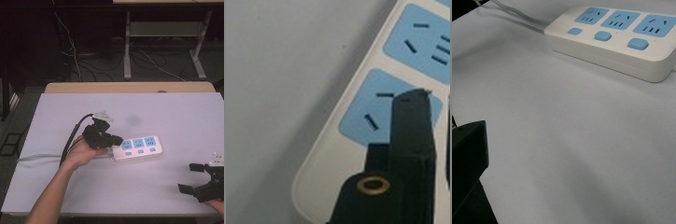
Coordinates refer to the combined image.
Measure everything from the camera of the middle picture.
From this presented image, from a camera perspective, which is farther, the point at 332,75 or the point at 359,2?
the point at 359,2

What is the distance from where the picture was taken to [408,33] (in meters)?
0.176

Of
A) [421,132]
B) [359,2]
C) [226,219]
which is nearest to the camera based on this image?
[421,132]

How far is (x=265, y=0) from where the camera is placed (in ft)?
0.699

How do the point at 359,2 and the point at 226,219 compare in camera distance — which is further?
the point at 359,2

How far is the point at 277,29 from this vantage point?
20.6 centimetres

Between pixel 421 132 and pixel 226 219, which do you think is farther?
pixel 226 219

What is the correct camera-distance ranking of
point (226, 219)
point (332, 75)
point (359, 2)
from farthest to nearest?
point (359, 2) → point (332, 75) → point (226, 219)

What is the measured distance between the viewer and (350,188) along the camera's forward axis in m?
0.071

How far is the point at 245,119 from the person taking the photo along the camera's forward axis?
185mm

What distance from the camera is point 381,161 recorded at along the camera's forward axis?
87 millimetres

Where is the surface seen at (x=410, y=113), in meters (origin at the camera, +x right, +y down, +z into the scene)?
(0.017, 0.000, 0.093)

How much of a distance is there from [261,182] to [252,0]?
9.6 cm

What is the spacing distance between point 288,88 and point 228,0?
59mm

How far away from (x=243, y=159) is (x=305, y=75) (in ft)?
0.160

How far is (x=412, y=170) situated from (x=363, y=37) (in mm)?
142

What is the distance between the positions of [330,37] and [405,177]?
0.463 ft

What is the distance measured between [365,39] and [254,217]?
0.336 ft

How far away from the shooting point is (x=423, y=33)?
17.7cm

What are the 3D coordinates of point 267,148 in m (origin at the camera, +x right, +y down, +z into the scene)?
(-0.030, 0.016, 0.180)

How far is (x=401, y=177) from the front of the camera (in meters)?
0.077

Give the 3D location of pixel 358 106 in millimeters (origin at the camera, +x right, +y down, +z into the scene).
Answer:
(9, -2, 159)

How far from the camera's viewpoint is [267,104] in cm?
18.9
